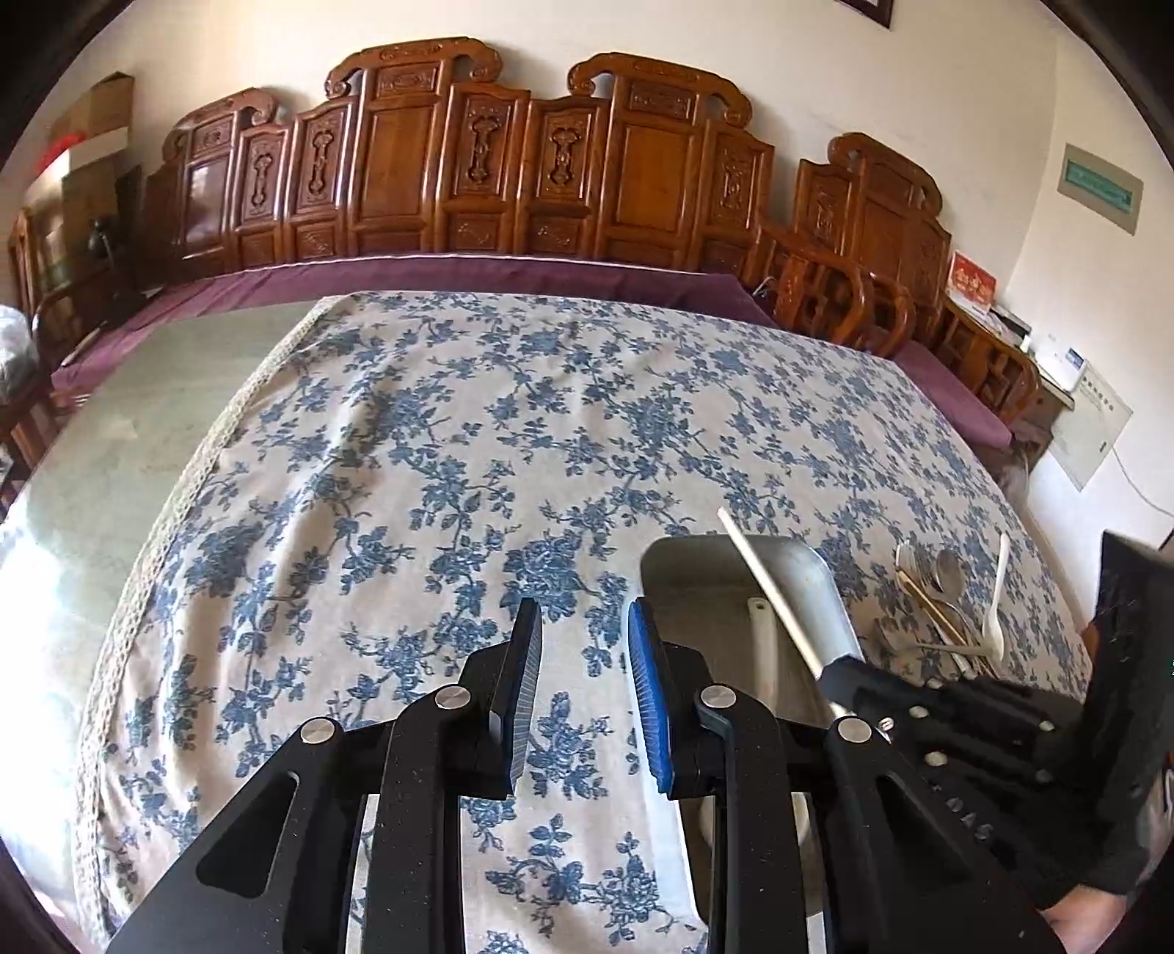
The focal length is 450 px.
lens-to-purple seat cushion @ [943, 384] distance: 0.945 m.
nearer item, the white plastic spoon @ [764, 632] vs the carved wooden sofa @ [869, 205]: The white plastic spoon.
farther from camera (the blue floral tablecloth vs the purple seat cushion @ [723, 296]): The purple seat cushion.
